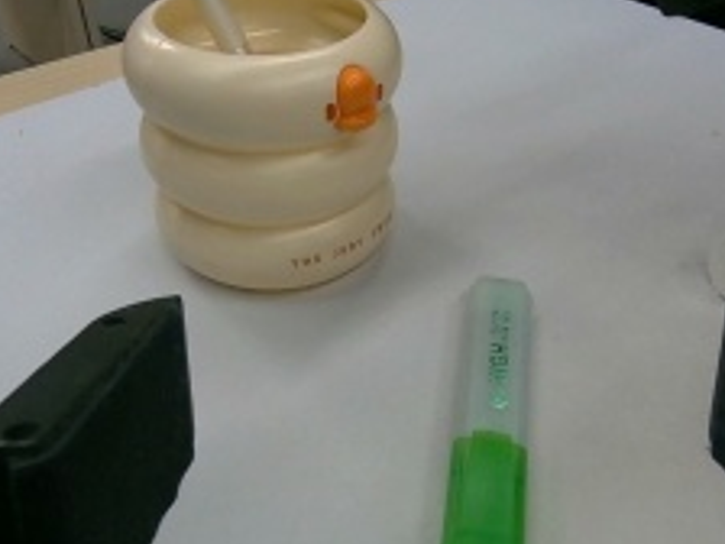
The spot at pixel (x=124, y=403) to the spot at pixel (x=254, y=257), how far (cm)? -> 20.0 centimetres
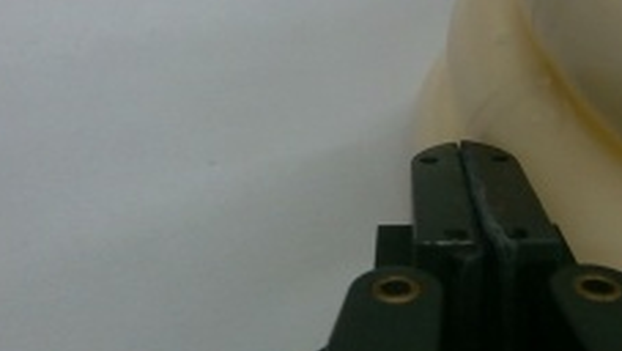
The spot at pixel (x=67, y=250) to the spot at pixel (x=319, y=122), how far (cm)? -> 6.7 centimetres
